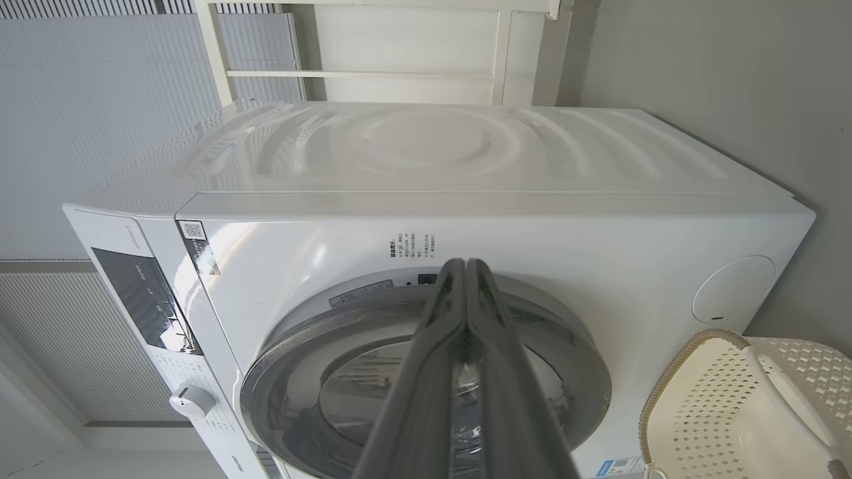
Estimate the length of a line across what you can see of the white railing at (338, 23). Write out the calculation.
True size ~ 77.4 cm
Edge pixels: (199, 23), (510, 23)
Apparent size = 510 - 199 = 311 px
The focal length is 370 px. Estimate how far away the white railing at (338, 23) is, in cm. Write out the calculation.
Depth = focal length * true size / apparent size = 370 * 77.4 / 311 = 92.1 cm
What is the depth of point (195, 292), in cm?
37.2
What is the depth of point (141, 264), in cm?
35.5
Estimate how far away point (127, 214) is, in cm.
32.8
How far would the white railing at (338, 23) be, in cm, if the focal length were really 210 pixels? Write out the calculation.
Depth = focal length * true size / apparent size = 210 * 77.4 / 311 = 52.3 cm
